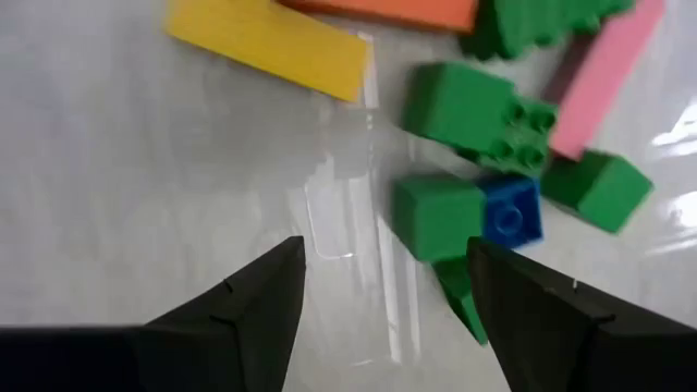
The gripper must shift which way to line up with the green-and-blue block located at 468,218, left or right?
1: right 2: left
1
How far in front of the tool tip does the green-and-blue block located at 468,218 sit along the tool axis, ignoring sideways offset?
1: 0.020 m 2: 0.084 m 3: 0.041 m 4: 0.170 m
3
